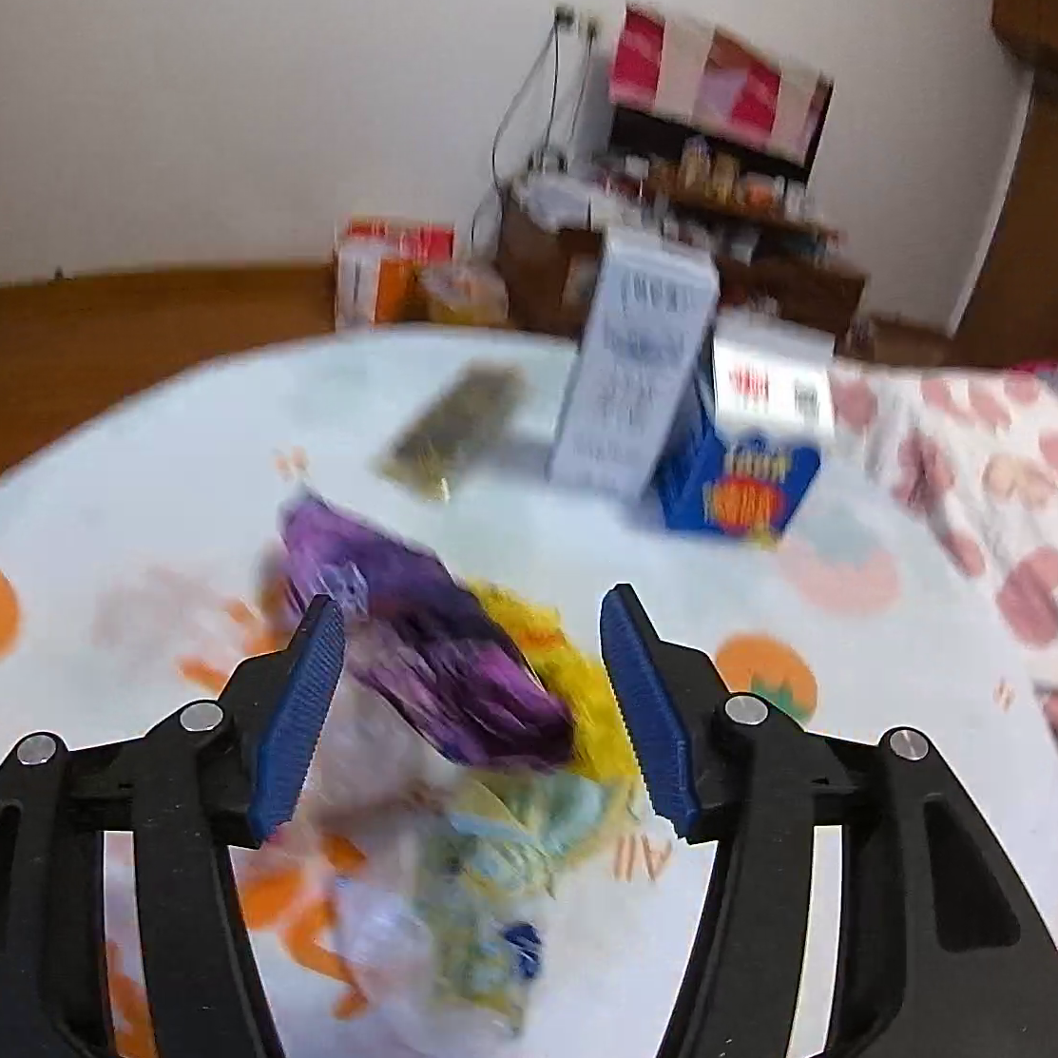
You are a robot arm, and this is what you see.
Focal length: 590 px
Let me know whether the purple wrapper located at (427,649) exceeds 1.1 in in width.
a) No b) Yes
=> b
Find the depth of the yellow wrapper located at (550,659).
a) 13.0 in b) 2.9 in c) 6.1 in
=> c
